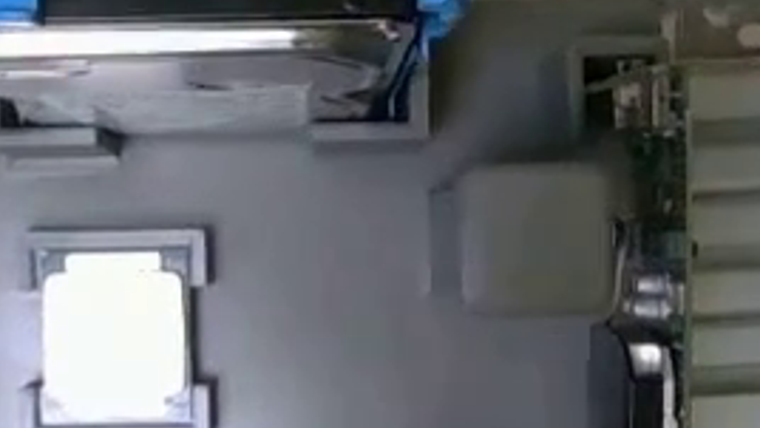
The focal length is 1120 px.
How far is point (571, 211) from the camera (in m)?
0.210
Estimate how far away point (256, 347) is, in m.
0.349
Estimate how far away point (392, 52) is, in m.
0.222
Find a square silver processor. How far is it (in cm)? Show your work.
Pixel: (114, 290)
Opposite edges: (41, 338), (191, 338)
Span in pixels = 191 - 41 = 150 px
Actual span ≈ 4.5 cm
Depth = focal length × actual span / span in pixels = 1120 × 4.5 / 150 = 33.6 cm
